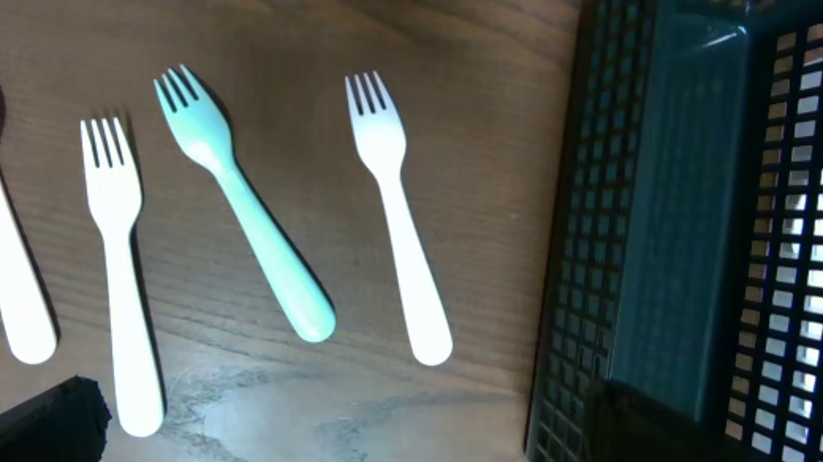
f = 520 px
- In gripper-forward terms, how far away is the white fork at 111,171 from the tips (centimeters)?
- 17.3 centimetres
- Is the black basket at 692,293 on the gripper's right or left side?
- right
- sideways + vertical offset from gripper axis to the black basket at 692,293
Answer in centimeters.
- 20.0 centimetres right; 8.9 centimetres down
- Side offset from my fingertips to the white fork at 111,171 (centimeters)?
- 11.5 centimetres left
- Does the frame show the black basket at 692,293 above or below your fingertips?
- above
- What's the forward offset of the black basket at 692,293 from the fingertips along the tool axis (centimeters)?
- 17.2 centimetres
